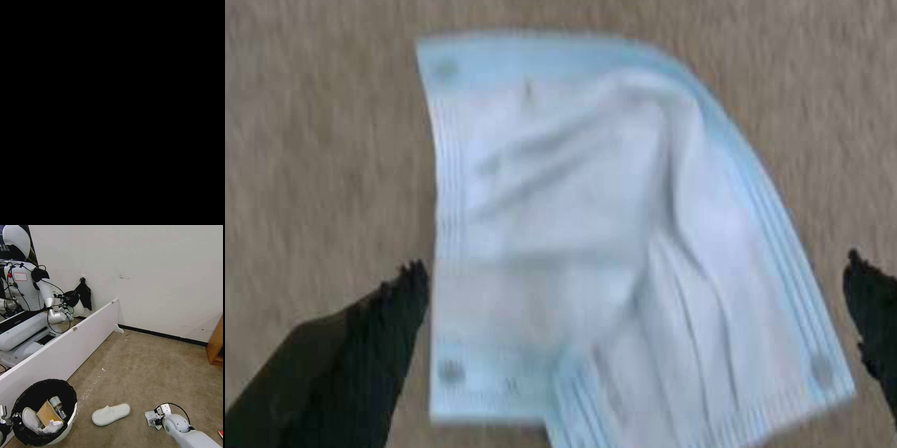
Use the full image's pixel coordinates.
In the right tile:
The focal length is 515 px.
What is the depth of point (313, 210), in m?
0.139
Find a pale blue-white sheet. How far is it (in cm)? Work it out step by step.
Position in the image: (598, 244)
Edges: (429, 353), (749, 144)
Apparent size = sqrt((749 - 429)^2 + (353 - 144)^2) = 382 px
Real size ≈ 10.1 cm
Depth = focal length * real size / apparent size = 515 * 10.1 / 382 = 13.6 cm
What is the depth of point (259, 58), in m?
0.141
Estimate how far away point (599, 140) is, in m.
0.142
